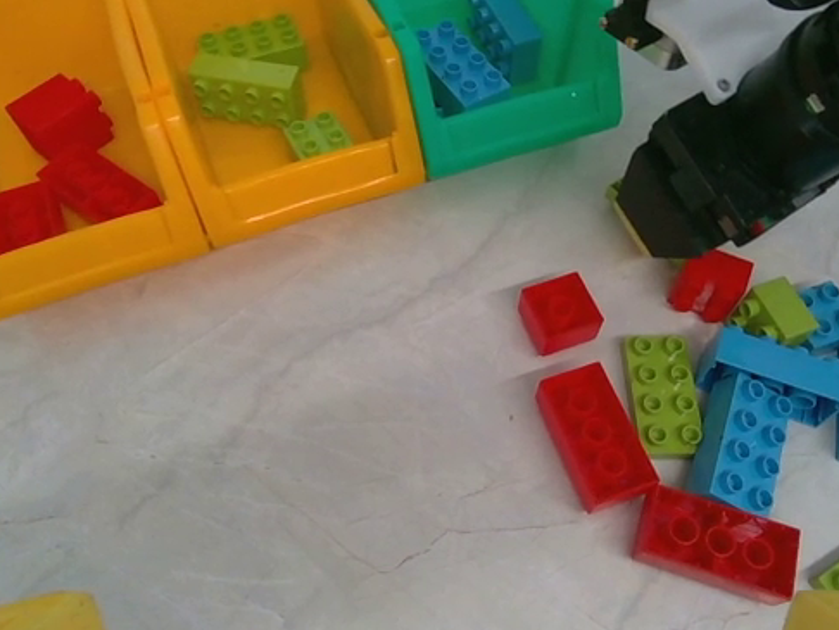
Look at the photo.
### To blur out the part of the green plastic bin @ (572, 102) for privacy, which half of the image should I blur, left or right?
right

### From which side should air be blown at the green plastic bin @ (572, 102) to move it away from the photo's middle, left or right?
left

